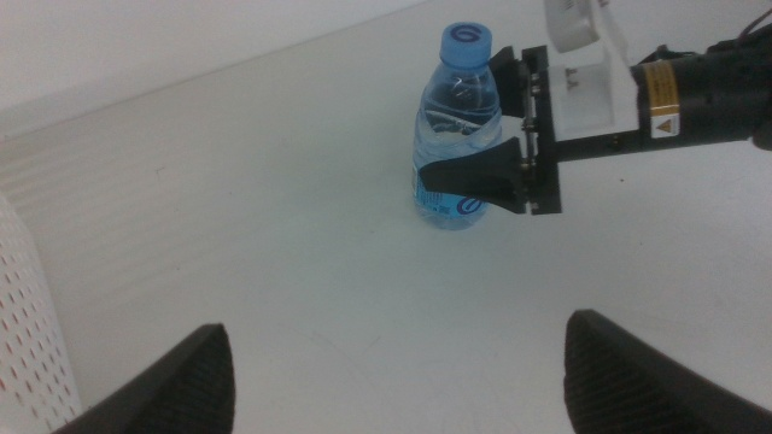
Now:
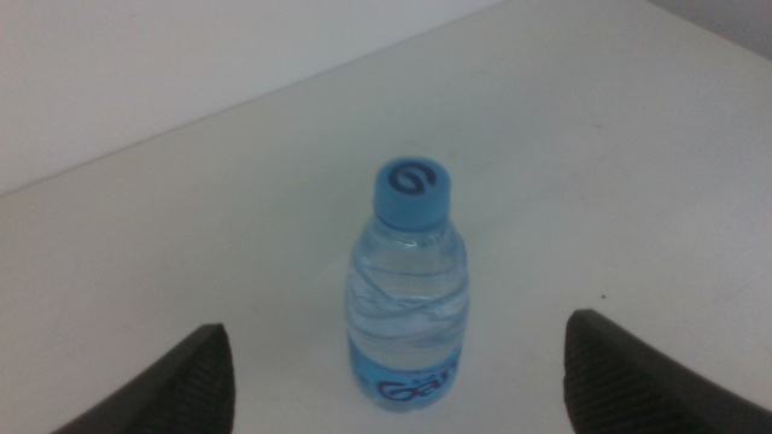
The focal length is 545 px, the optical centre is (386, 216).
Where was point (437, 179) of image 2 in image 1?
[482, 34]
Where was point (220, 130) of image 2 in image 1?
[295, 39]
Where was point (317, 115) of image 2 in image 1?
[375, 29]
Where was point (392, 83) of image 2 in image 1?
[437, 5]
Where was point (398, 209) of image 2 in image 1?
[456, 53]
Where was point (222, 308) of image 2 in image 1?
[307, 165]
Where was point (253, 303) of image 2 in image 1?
[330, 163]
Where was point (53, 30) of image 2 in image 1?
out of view
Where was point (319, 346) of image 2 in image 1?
[381, 191]
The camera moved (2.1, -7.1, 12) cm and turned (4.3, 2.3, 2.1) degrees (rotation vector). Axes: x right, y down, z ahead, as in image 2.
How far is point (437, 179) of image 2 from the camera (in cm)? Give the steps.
Same point in image 1: (482, 34)
Lens distortion: small
Without the rotation = (482, 34) rotated by (-4.3, -2.3, -2.1) degrees = (452, 76)
Disparity in y = 76 - 179 = -103 px
Pixels from centre = 76 - 216 = -140 px
Depth = (focal length * move down - pixels from centre * move ahead) / disparity = (545 * (-7.1) - (-140) * 12) / (-103) = (-3869.5 - (-1680)) / (-103) = -2189.5 / (-103) = 21.3 cm
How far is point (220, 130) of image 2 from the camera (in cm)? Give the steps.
Same point in image 1: (295, 39)
Lens distortion: small
Without the rotation = (295, 39) rotated by (-4.3, -2.3, -2.1) degrees = (269, 86)
Disparity in x = 269 - 220 = 49 px
Pixels from centre = 269 - 386 = -117 px
Depth = (focal length * move right - pixels from centre * move ahead) / disparity = (545 * 2.1 - (-117) * 12) / 49 = (1144.5 - (-1404)) / 49 = 2548.5 / 49 = 52.0 cm
